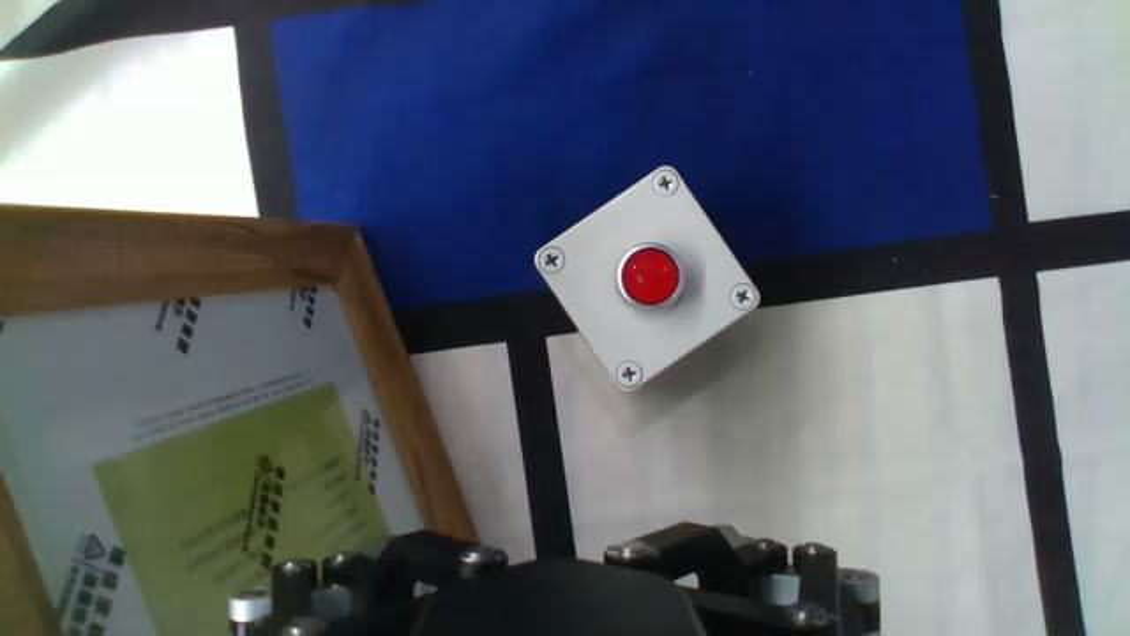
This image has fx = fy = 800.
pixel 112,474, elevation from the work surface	7.5 inches
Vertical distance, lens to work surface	16.8 inches
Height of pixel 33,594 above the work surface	9.1 inches
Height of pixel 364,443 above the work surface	2.2 inches
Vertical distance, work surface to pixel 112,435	7.3 inches
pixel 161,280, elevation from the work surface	5.8 inches
